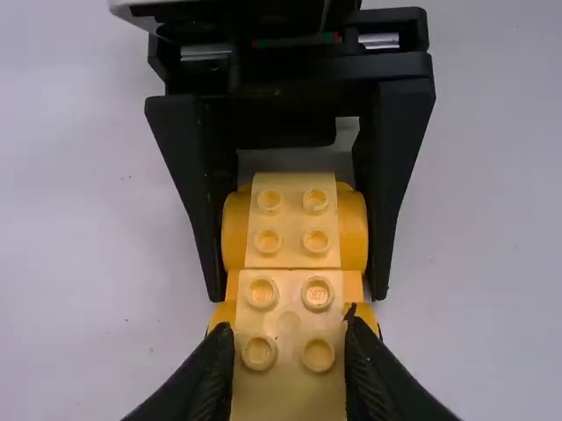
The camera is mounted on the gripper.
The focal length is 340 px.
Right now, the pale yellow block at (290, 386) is 1.3 centimetres from the gripper tips.
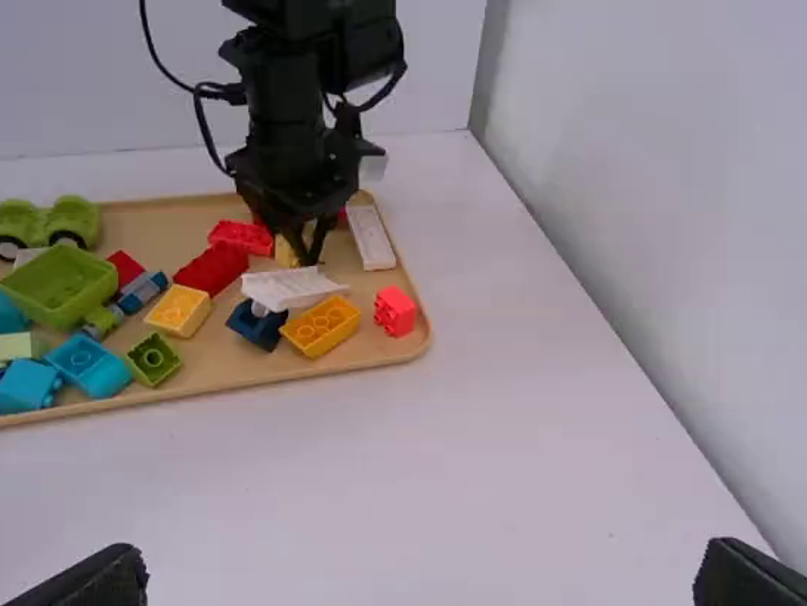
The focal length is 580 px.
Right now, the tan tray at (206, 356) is 42.1 centimetres from the gripper tips.
